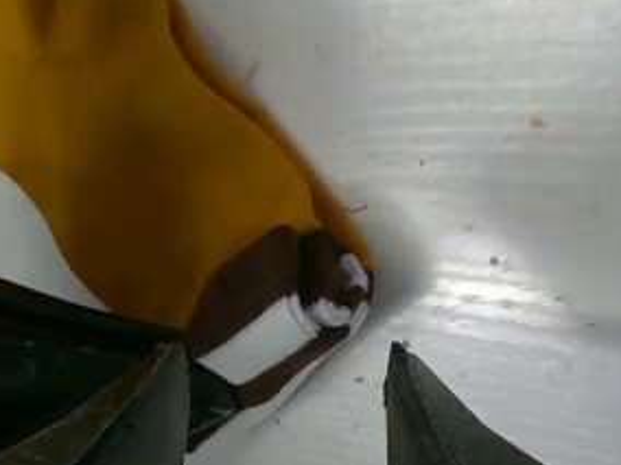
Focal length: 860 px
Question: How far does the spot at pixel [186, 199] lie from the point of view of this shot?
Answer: 23.2 centimeters

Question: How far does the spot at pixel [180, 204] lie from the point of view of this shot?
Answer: 23.4 centimeters

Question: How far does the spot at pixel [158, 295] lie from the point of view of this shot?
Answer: 24.6 centimeters

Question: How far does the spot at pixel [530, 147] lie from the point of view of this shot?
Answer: 18.0 centimeters

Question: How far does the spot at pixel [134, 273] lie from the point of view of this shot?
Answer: 24.9 centimeters

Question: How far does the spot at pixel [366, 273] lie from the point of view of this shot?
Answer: 20.4 centimeters

